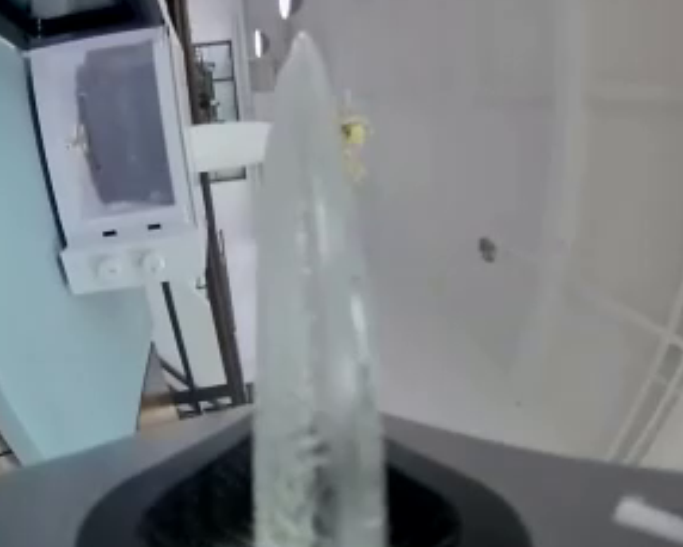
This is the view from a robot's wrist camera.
The spot at pixel (249, 77): less than 2.6m from camera? Write 1 for yes and 0 for no. 0
The spot at pixel (562, 361): less than 2m from camera? Write 1 for yes and 0 for no. 0
The spot at pixel (39, 278): less than 0.28m from camera? Write 1 for yes and 0 for no. 0
